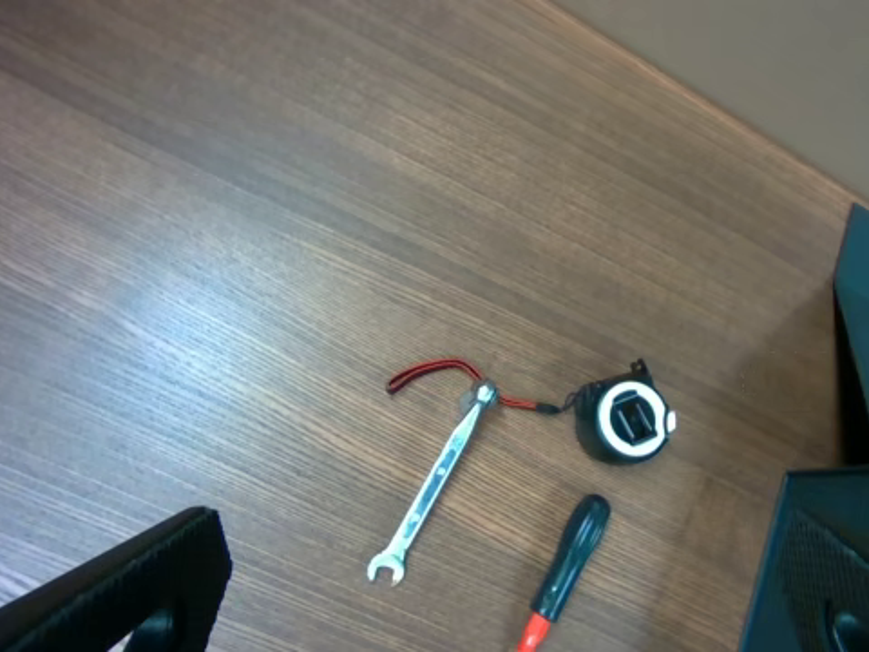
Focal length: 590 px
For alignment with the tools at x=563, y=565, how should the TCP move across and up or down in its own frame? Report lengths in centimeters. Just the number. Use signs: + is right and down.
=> [3.3, 20.5]
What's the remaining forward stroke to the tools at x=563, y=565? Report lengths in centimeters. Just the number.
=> 17.8
